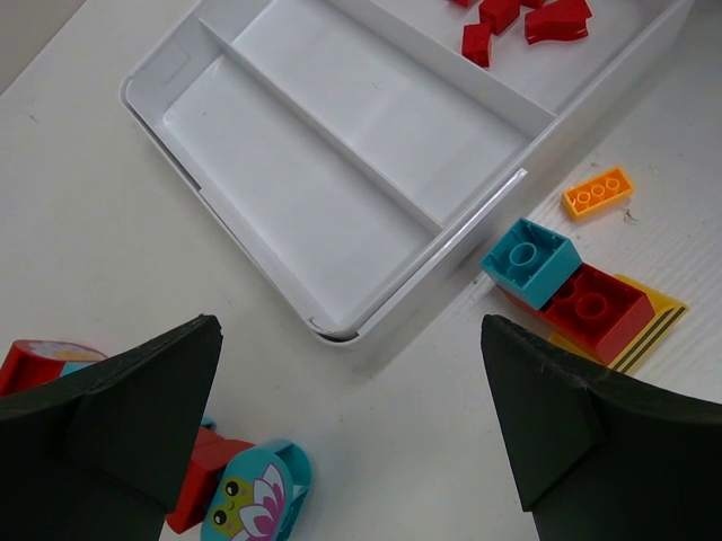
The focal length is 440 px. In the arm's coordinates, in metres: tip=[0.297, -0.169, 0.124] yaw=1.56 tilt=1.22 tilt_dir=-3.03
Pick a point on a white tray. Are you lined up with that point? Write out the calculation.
White tray: pixel (350, 147)
Going straight down, the gripper lands at: (418, 361)
Gap right in the image ≈ -0.030 m
Gap up in the image ≈ 0.129 m
Image right, in the arm's axes = (cos(yaw), sin(yaw)) = (cos(1.56), sin(1.56)) = (0.011, 1.000)
Image up, in the arm's axes = (-sin(yaw), cos(yaw)) = (-1.000, 0.011)
Move = gap right × image right + gap up × image up = -0.030 × (0.011, 1.000) + 0.129 × (-1.000, 0.011) = (-0.129, -0.029) m
New position = tip + move = (0.297, -0.169) + (-0.129, -0.029) = (0.168, -0.198) m
Length of the move = √((-0.129)² + (-0.029)²) = 0.132 m
Lined up (within 0.02 m)? 0.132 ≥ 0.02, so no
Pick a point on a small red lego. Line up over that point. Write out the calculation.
Small red lego: pixel (477, 34)
Going straight down, the gripper lands at: (418, 361)
Gap right in the image ≈ 0.052 m
Gap up in the image ≈ 0.189 m
Image right, in the arm's axes = (cos(yaw), sin(yaw)) = (cos(1.56), sin(1.56)) = (0.011, 1.000)
Image up, in the arm's axes = (-sin(yaw), cos(yaw)) = (-1.000, 0.011)
Move = gap right × image right + gap up × image up = 0.052 × (0.011, 1.000) + 0.189 × (-1.000, 0.011) = (-0.188, 0.054) m
New position = tip + move = (0.297, -0.169) + (-0.188, 0.054) = (0.109, -0.115) m
Length of the move = √((-0.188)² + 0.054²) = 0.196 m
Lined up already (within 0.02 m)? 0.196 ≥ 0.02, so no
